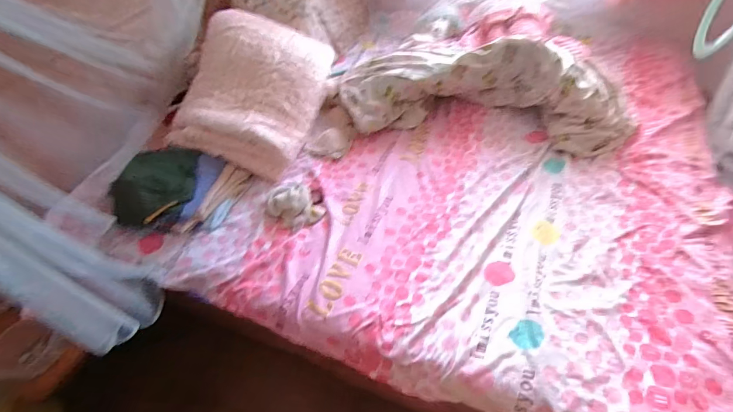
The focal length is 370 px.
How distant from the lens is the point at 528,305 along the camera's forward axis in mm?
946

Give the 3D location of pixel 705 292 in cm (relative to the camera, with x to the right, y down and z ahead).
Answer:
(88.0, 22.5, 93.3)

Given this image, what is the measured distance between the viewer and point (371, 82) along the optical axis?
1.38 meters

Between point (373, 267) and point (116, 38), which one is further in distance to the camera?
point (116, 38)

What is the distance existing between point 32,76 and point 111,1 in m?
0.41

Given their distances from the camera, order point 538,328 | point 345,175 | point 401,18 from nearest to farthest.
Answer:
point 538,328 < point 345,175 < point 401,18

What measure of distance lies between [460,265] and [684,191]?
781mm

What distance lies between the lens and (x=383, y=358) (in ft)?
3.12

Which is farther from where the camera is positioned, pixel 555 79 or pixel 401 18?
pixel 401 18

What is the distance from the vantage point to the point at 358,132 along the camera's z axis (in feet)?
4.89

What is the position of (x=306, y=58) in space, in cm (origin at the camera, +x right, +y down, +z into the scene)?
(-22.8, -56.7, 142.2)

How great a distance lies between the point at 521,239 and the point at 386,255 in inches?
16.00

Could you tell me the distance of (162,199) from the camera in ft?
3.82

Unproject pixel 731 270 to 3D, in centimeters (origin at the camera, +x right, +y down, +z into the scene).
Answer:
(97.9, 17.2, 96.0)

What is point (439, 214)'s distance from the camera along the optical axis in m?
1.19

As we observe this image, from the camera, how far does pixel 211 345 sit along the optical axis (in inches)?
65.23

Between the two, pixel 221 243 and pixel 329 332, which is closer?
pixel 329 332

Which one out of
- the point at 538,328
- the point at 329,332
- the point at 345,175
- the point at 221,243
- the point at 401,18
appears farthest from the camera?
the point at 401,18

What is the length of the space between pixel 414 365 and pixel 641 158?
1.06 m

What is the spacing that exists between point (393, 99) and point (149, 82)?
0.97 metres

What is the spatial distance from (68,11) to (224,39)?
439 millimetres

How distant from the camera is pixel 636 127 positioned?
1.38 meters

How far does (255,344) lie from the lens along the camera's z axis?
1699 mm
